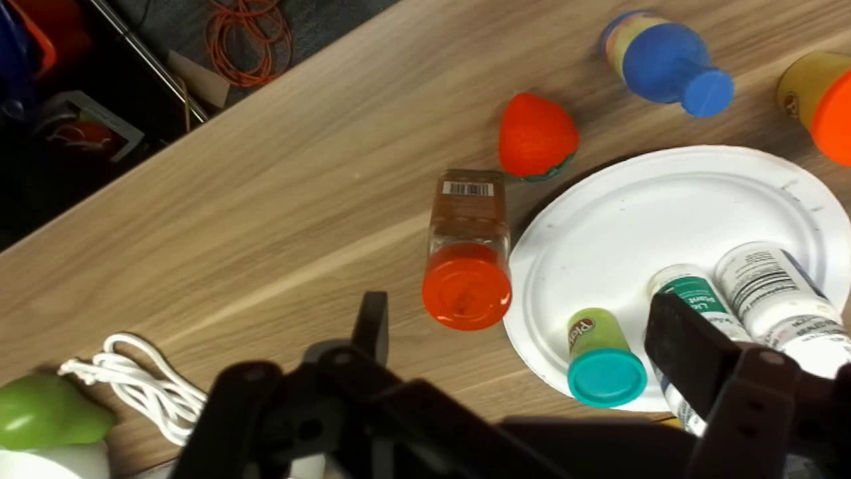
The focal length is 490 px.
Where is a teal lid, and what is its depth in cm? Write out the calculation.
Location: (607, 374)
Edges: (567, 377), (646, 377)
Size in the image = 646 - 567 = 79 px
Physical size ≈ 5.0 cm
Depth = focal length * physical size / size in the image = 490 * 5.0 / 79 = 31.0 cm
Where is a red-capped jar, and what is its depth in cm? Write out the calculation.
Location: (465, 281)
Edges: (428, 250), (508, 250)
Size in the image = 508 - 428 = 80 px
Physical size ≈ 3.9 cm
Depth = focal length * physical size / size in the image = 490 * 3.9 / 80 = 23.9 cm
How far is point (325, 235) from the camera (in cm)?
35.2
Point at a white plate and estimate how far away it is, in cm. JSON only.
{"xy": [687, 201], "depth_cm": 30.9}
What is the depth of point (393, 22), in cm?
27.3
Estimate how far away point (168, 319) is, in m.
0.41
